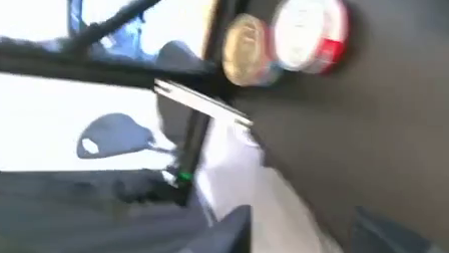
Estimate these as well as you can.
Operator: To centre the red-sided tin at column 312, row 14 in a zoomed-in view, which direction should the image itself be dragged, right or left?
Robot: Left
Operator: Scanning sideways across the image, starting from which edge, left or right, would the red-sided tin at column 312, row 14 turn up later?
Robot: Left
